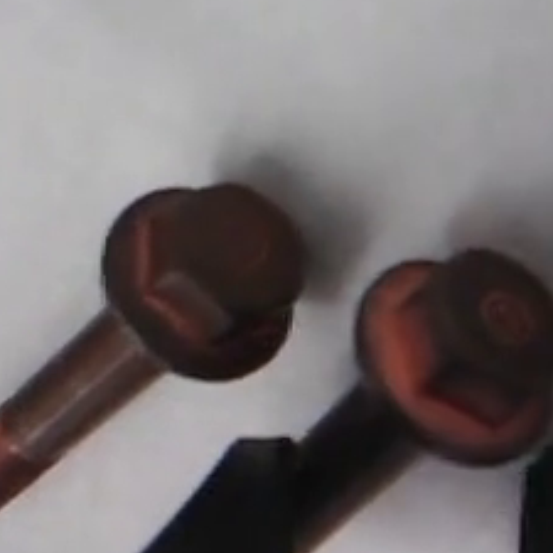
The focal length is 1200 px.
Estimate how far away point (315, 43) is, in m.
0.121
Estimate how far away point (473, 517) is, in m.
0.131
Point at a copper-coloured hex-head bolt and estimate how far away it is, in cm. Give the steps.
Pixel: (463, 337)
Endpoints: (367, 293), (441, 456)
Apparent size = √((441 - 367)² + (456 - 293)²) = 179 px
Physical size ≈ 1.6 cm
Depth = focal length × physical size / apparent size = 1200 × 1.6 / 179 = 10.7 cm
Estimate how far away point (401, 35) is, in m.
0.116
